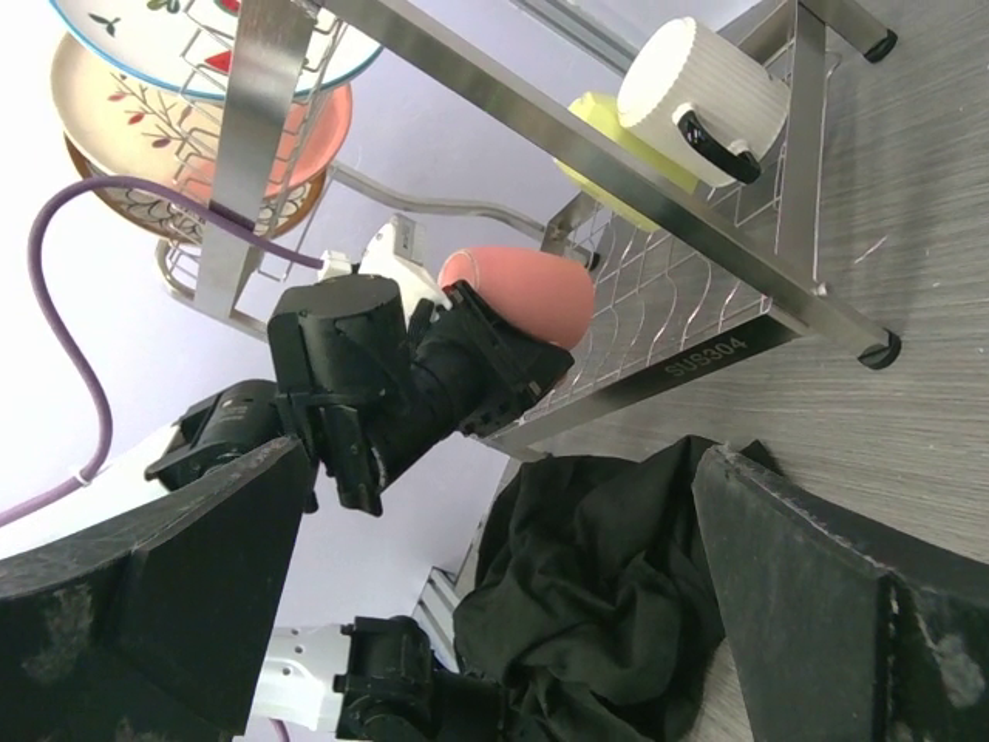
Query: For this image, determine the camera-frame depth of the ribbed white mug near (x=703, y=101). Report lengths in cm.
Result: Looks like 45.4 cm.
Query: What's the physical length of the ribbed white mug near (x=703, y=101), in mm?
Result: It measures roughly 120 mm.
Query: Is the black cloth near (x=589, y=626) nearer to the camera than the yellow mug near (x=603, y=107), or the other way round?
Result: That's the black cloth.
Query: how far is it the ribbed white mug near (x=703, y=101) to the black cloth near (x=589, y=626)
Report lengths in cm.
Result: That's roughly 35.2 cm.
